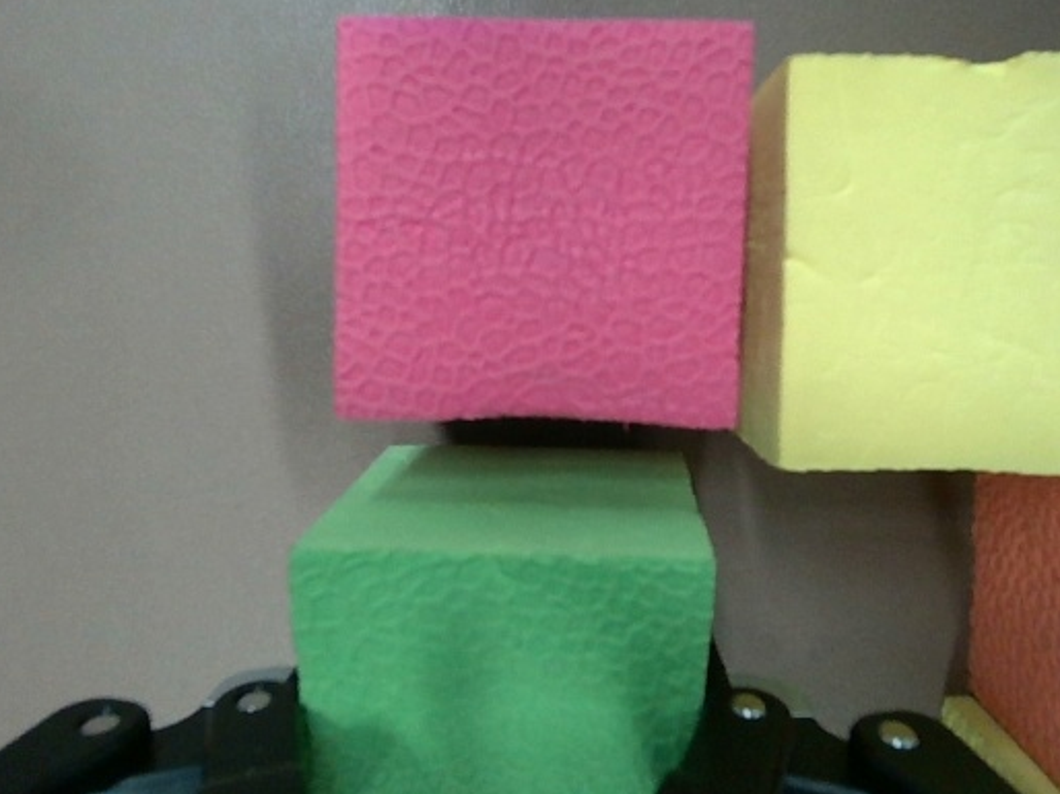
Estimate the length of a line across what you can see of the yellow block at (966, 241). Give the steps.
Real size ≈ 5.9 cm
Opposite edges: (963, 470), (970, 61)
Size in pixels = √((970 − 963)² + (470 − 61)²) = 409 px
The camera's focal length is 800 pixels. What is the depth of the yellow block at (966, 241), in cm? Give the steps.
Depth = focal length × real size / size in pixels = 800 × 5.9 / 409 = 11.5 cm
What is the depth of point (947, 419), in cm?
11.7
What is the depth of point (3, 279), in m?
0.176
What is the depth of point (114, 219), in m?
0.175
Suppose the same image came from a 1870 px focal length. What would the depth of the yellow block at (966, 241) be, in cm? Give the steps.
Depth = focal length × real size / size in pixels = 1870 × 5.9 / 409 = 27.0 cm
